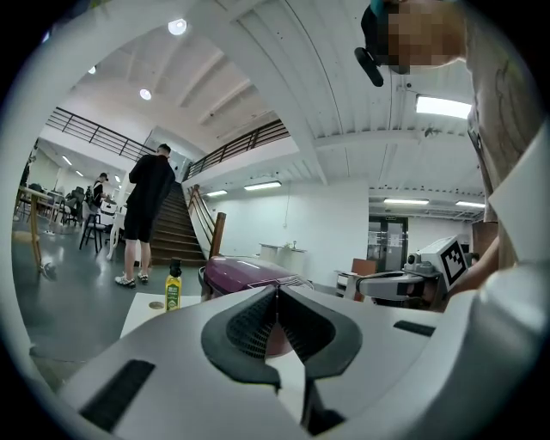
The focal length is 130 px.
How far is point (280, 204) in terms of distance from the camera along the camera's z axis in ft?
11.649

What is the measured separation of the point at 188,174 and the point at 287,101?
5.773 metres

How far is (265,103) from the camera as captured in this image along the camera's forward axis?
13.684ft

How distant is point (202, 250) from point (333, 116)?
3.627 metres

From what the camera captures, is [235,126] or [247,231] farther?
[235,126]

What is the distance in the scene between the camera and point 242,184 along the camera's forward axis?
4165mm

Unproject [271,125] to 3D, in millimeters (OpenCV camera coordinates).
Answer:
(-90, -2463, 2831)

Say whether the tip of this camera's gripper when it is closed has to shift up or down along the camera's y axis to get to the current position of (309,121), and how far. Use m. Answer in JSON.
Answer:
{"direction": "up", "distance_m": 1.544}

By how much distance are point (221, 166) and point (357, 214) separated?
3630mm

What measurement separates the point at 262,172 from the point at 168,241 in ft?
9.138

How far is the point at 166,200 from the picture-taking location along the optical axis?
3.333m

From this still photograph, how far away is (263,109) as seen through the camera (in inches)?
175.09

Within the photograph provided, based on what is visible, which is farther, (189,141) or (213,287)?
(189,141)

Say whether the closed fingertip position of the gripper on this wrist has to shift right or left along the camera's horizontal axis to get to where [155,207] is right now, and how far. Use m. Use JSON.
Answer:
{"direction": "left", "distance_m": 1.407}

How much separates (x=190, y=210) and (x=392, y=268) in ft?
24.473

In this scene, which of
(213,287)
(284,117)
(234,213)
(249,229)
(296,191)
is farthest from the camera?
(234,213)

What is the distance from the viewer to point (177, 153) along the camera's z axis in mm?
5650

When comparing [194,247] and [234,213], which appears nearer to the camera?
[194,247]

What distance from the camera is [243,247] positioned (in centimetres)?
390.6

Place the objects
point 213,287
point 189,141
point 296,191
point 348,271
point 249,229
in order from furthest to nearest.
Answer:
1. point 189,141
2. point 249,229
3. point 296,191
4. point 348,271
5. point 213,287

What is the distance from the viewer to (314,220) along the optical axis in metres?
2.962

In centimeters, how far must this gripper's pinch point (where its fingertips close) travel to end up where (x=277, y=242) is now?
328.2

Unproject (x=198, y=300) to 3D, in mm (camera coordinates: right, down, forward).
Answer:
(-345, 356, 491)

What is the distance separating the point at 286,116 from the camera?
1376 millimetres

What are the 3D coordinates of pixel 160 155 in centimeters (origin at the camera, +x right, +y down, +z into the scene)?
(-140.2, -82.7, 117.9)

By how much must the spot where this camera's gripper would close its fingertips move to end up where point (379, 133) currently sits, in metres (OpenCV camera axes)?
(1.527, -1.360, 1.265)

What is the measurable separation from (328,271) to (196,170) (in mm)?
5872
